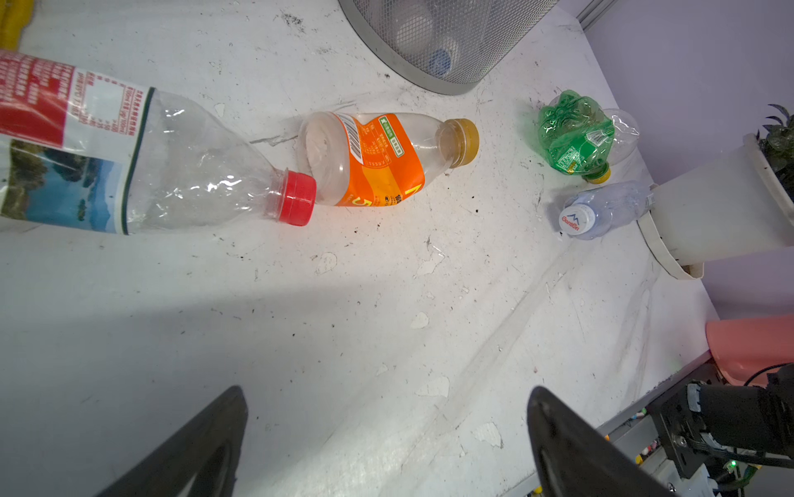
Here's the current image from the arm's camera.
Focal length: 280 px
If the arm was aimed at the crushed green bottle @ (577, 130) but stopped at the orange-label bottle @ (387, 173), on which side of its target did it miss, left or right?
left

To avoid crossing, the arm entering from the image's left edge should take which object, the orange-label bottle @ (387, 173) or the crushed green bottle @ (577, 130)?
the orange-label bottle

With view-space z negative in front of the camera, would the orange-label bottle @ (387, 173) or the crushed green bottle @ (577, 130) have a z of greater magnitude? Answer the orange-label bottle @ (387, 173) or the crushed green bottle @ (577, 130).
the crushed green bottle

Sorting items by how far they are from the camera, farthest first, does the crushed green bottle @ (577, 130) come after the orange-label bottle @ (387, 173)?
no

